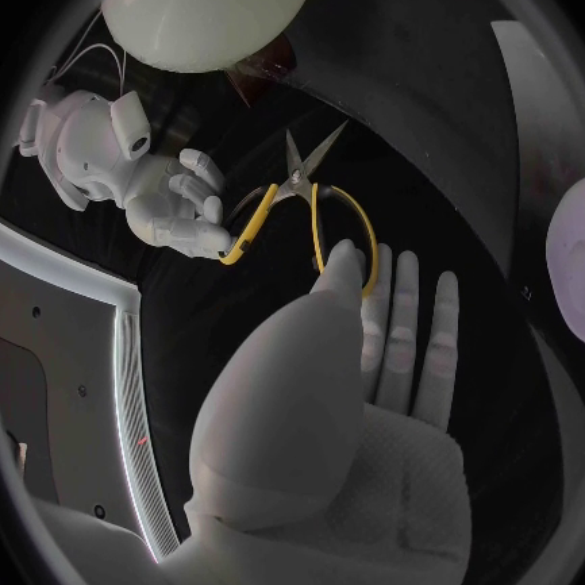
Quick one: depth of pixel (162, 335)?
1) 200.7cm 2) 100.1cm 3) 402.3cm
2) 100.1cm
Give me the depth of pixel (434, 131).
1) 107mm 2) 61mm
1) 107mm
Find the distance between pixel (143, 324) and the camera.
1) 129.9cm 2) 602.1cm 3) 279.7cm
1) 129.9cm
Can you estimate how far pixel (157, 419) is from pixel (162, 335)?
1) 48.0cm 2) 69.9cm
1) 48.0cm
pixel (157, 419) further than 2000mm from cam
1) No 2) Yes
1) No
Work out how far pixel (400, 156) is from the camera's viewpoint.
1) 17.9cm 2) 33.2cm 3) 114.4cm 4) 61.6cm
1) 17.9cm
